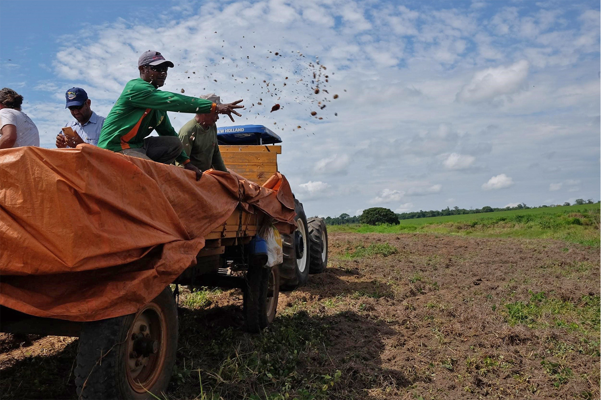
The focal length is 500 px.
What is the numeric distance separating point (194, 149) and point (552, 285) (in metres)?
6.65

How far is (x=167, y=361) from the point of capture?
3.43 meters

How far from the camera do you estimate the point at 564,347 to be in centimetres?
515

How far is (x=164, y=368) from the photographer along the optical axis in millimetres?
3412

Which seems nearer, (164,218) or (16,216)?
(16,216)

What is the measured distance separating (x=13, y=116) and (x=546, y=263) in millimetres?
10966

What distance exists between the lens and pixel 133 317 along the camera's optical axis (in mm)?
2951

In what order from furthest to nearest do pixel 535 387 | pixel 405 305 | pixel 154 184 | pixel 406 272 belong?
pixel 406 272, pixel 405 305, pixel 535 387, pixel 154 184

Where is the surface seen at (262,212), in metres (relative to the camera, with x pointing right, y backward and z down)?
(-0.38, -5.03, 0.12)

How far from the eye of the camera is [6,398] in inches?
134

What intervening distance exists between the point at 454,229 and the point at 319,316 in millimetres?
22788

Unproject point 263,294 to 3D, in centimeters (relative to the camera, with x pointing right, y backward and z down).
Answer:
(-40, -533, 101)

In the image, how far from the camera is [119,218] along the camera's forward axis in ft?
9.04

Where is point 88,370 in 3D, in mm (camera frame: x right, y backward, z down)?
(-1183, -2787, 952)

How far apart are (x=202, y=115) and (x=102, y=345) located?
10.6ft

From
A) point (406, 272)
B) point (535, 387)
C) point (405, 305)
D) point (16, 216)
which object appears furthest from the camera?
point (406, 272)

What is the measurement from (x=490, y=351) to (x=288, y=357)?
2040 millimetres

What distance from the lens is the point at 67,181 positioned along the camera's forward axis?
2.49m

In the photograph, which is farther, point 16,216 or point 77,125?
point 77,125

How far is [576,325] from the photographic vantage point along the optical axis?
20.5ft

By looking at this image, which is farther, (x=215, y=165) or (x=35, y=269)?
(x=215, y=165)

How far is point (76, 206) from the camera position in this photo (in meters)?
2.49

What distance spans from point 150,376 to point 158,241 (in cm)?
99
